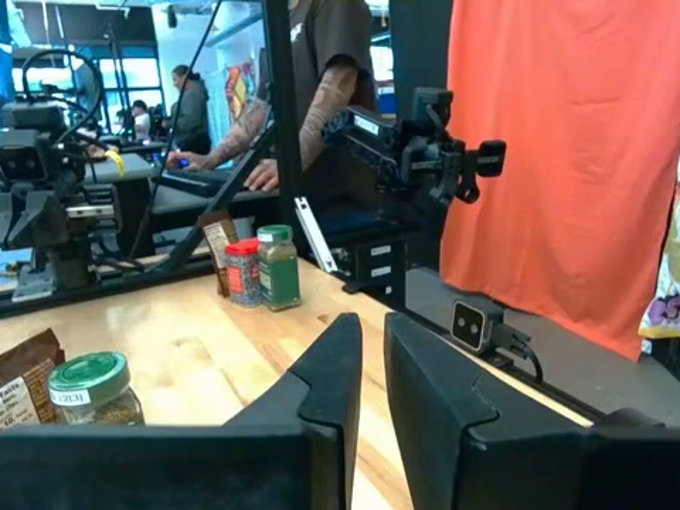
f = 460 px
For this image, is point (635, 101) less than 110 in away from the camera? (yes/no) Yes.
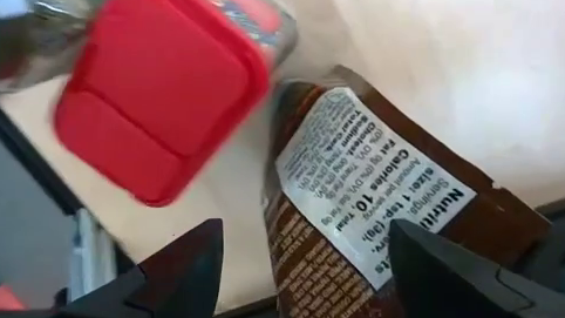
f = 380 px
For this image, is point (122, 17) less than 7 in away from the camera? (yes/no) Yes.
